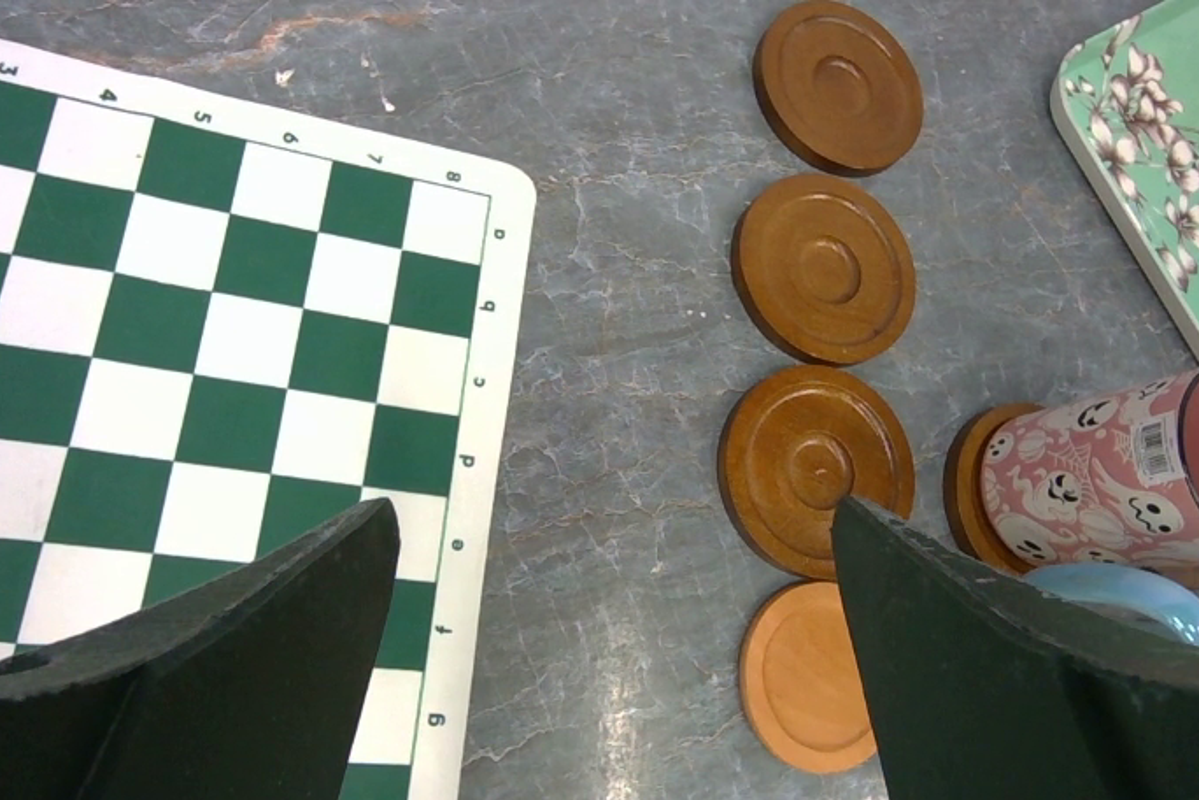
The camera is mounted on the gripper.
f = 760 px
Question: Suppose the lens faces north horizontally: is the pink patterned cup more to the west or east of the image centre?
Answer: East.

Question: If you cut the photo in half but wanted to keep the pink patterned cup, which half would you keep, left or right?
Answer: Right.

